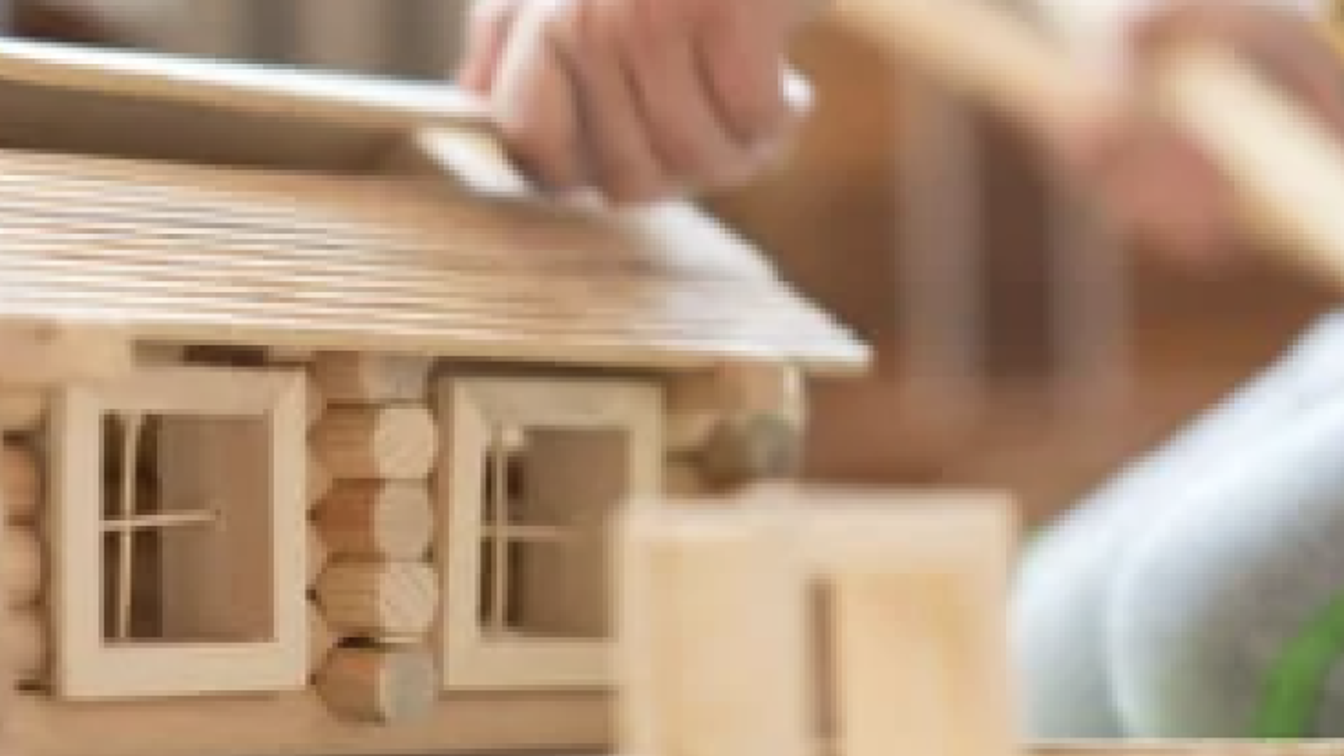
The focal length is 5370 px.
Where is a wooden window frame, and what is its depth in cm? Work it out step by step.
Location: (88, 526)
Edge pixels: (157, 694), (196, 367)
Size in pixels = √((196 - 157)² + (694 - 367)²) = 329 px
Real size ≈ 6.5 cm
Depth = focal length × real size / size in pixels = 5370 × 6.5 / 329 = 106.1 cm
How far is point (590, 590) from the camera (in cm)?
119.0
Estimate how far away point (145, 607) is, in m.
1.123
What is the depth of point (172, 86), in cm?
110.6
